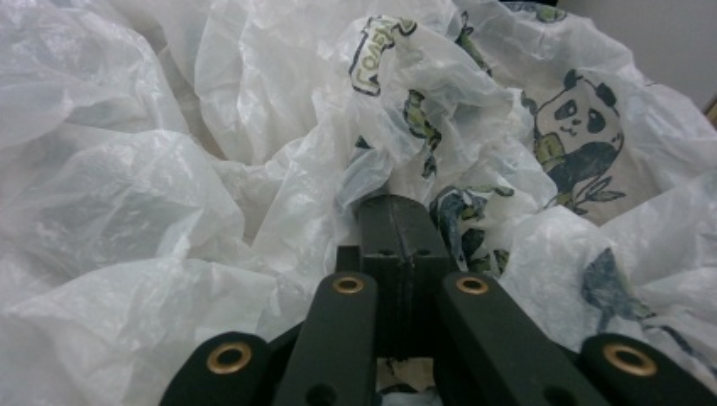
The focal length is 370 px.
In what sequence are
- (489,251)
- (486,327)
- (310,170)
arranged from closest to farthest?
(486,327) < (489,251) < (310,170)

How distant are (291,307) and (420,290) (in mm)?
48

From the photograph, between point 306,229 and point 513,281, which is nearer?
point 513,281

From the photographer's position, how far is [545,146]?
17.3 centimetres

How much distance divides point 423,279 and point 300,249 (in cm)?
6.4

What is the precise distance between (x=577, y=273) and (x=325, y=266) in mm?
81

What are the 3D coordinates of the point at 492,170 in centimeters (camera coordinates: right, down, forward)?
(5.8, -1.4, 15.7)

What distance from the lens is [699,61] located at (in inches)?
46.95

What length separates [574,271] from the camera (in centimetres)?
11.7

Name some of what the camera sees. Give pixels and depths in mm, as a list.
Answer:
- bag (254,127): 181 mm

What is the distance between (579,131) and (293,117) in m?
0.139

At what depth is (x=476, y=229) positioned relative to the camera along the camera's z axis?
0.136 metres

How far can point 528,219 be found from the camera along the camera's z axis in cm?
13.6

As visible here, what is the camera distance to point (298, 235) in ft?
0.451

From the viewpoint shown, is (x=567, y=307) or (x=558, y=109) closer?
(x=567, y=307)

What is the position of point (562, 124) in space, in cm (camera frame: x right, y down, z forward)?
(9.9, -3.8, 17.6)

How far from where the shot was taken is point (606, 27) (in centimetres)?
143.5

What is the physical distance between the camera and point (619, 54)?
7.89 inches
